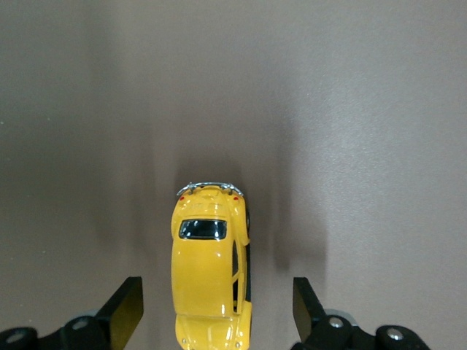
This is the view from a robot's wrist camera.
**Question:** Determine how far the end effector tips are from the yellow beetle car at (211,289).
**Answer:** 0.6 inches.

